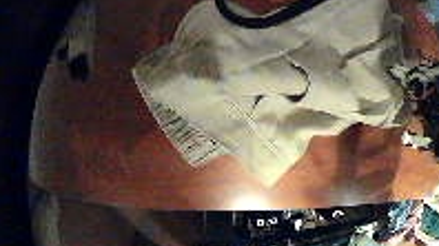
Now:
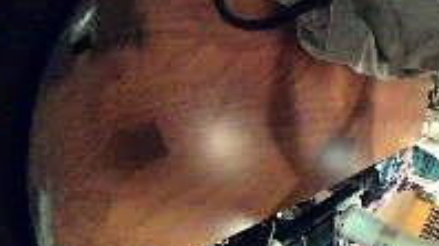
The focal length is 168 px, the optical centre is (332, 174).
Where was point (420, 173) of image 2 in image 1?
[426, 231]
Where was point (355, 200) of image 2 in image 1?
[370, 230]
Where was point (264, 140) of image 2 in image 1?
[342, 159]
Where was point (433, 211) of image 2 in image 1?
out of view
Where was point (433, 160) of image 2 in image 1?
out of view
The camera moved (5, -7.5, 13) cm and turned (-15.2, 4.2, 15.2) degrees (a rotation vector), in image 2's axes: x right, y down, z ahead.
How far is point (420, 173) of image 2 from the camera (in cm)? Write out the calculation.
Match in image 1: (426, 231)
Lens distortion: too large to triangulate
Estimated depth ≈ 121.9 cm
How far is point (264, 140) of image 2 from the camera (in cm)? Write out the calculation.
Match in image 1: (342, 159)
Lens distortion: small
Without the rotation = (342, 159) rotated by (15.2, -4.2, -15.2) degrees = (319, 112)
Parallax in x = 319 - 264 = 55 px
Pixels from centre = 319 - 332 = -13 px
Depth = (focal length · move right - pixels from centre · move ahead) / parallax = (168 · 5 - (-13) · 13) / 55 = (840 - (-169)) / 55 = 1009 / 55 = 18.3 cm
